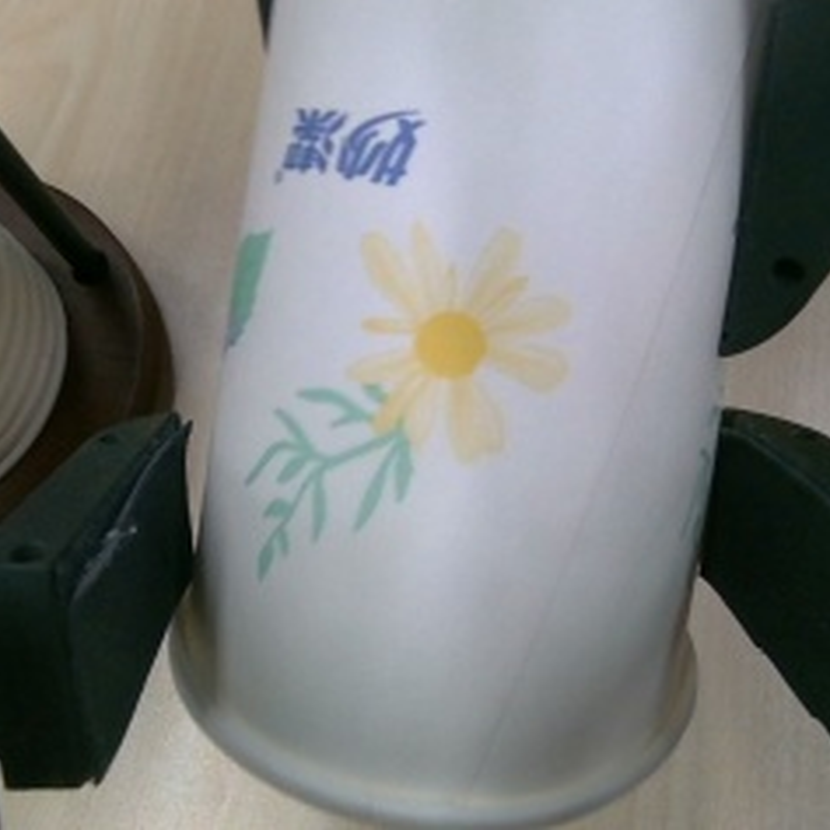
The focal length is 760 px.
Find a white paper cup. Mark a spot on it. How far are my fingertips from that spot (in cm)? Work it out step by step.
Where the fingertips would meet: pixel (444, 453), depth ≈ 11.2 cm
White paper cup: pixel (432, 660), depth ≈ 6.7 cm
Ahead = object depth - fingertip depth = 6.7 - 11.2 = -4.5 cm
Right of the fingertips ≈ -0.5 cm
Down from the fingertips ≈ 1.6 cm
Distance = √(ahead² + right² + down²) = √((-4.5)² + (-0.5)² + 1.6²) = 4.8 cm
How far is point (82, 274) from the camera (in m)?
0.170
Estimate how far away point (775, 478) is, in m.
0.075
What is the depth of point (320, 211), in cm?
6.8
